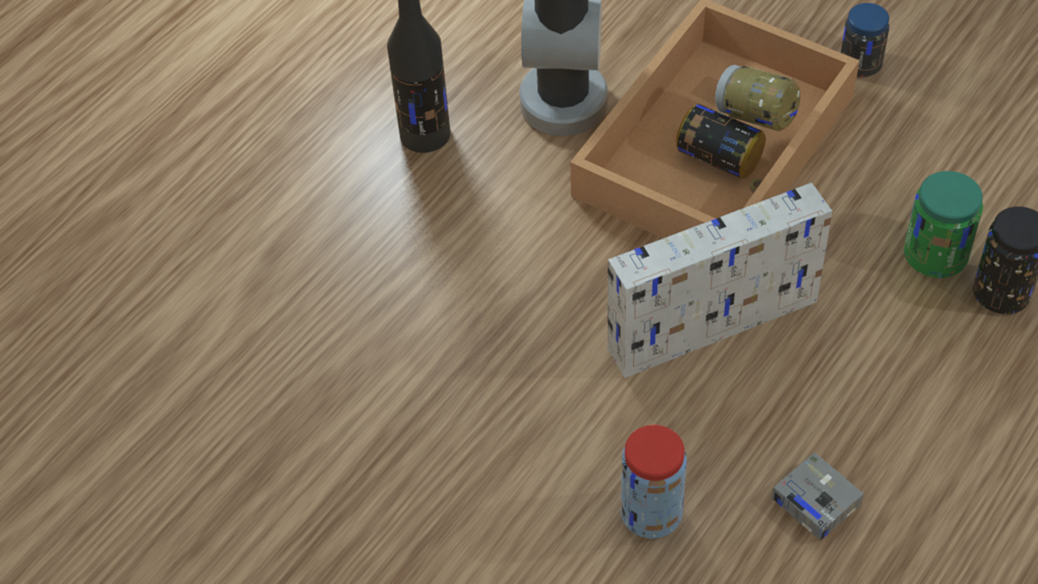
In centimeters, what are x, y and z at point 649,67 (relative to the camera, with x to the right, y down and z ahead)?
(19.0, -32.7, 248.9)

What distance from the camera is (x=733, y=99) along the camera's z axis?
2.400 meters

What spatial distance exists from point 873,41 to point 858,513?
749mm

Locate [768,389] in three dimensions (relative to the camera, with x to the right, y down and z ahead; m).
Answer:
(0.327, 0.128, 2.238)

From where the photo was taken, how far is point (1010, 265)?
2207 millimetres

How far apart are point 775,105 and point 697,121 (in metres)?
0.119

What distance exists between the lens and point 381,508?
2154 mm

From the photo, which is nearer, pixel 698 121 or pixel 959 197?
pixel 959 197

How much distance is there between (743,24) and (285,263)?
2.517 feet

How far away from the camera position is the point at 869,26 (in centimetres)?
248.7

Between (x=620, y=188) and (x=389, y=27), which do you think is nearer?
(x=620, y=188)

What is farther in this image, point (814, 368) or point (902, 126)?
point (902, 126)

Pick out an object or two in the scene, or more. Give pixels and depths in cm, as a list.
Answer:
- jar (758, 97): 237.7 cm

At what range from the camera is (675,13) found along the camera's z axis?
2.660 meters

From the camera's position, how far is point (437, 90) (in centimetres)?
241.8

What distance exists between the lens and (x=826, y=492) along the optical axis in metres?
2.111

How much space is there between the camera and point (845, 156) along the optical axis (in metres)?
2.472

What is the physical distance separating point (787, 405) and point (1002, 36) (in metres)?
0.765
